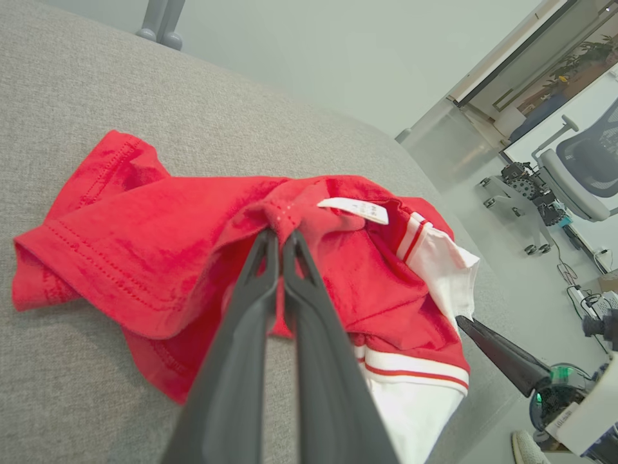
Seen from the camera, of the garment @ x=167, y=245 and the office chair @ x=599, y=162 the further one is the office chair.
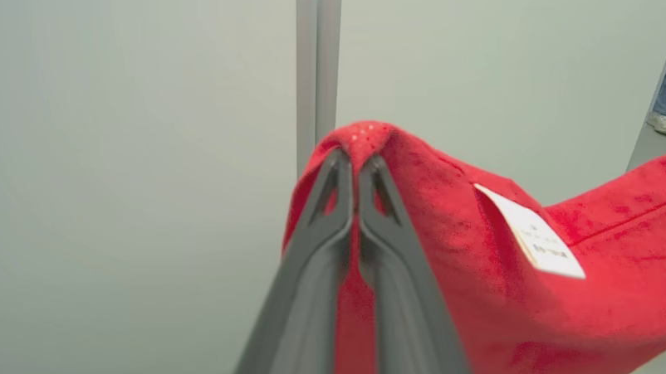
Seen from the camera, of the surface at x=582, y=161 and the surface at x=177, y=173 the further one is the surface at x=582, y=161.
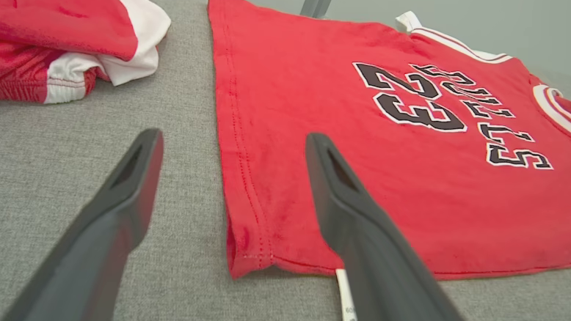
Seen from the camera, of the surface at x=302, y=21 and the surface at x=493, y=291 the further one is the surface at x=302, y=21.
